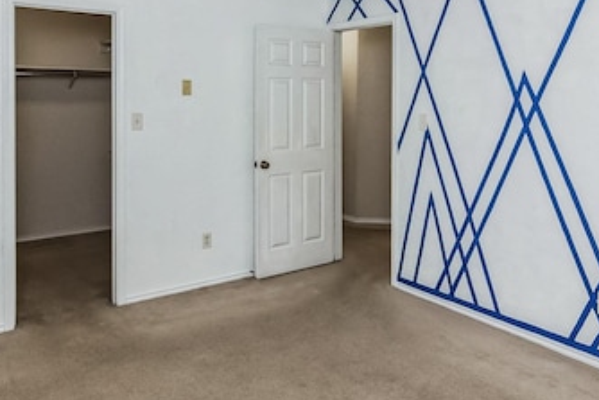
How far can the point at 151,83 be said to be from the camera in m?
3.94

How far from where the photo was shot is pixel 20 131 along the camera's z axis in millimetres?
5612

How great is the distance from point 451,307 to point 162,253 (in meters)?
2.05

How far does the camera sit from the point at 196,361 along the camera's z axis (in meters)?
3.15

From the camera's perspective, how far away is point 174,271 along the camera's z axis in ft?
13.9

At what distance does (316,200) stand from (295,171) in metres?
0.34

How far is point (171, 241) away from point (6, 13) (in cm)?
182

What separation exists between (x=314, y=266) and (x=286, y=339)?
4.74ft

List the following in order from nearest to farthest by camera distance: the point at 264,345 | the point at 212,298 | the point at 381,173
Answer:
the point at 264,345
the point at 212,298
the point at 381,173

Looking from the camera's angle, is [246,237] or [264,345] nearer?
[264,345]

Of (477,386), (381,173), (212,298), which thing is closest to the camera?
(477,386)

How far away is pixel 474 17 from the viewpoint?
3377mm

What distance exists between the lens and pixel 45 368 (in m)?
3.12

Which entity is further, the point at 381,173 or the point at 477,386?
the point at 381,173

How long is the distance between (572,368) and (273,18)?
10.5ft

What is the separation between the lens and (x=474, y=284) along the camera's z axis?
3636 mm

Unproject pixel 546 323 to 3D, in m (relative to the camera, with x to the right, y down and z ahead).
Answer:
(1.42, 0.70, 3.20)

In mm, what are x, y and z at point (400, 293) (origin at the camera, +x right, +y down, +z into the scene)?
(746, 664, 4120)

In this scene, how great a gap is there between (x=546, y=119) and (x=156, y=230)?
271cm

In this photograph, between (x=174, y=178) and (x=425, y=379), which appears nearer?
(x=425, y=379)

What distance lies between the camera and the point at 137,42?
151 inches

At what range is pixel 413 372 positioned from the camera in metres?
2.94

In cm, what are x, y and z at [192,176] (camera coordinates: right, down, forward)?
(-78, -19, 422)
